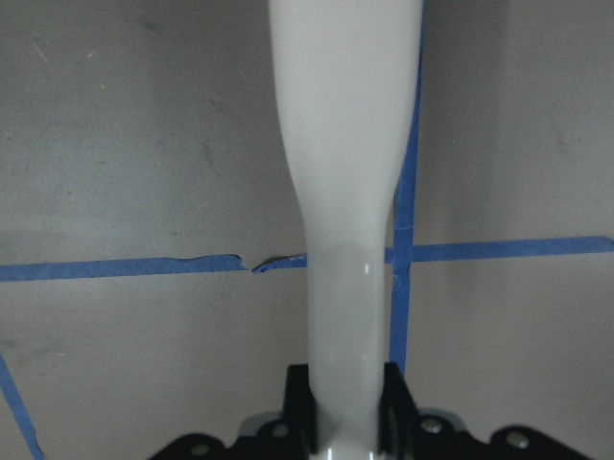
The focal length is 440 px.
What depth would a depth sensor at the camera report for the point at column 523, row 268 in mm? about 237 millimetres
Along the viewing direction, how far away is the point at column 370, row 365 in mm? about 137 millimetres
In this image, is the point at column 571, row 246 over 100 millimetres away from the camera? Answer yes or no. yes
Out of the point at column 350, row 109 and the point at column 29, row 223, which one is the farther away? the point at column 29, row 223
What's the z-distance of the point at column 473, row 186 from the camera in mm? about 215 millimetres
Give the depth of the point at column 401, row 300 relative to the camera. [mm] about 245 millimetres
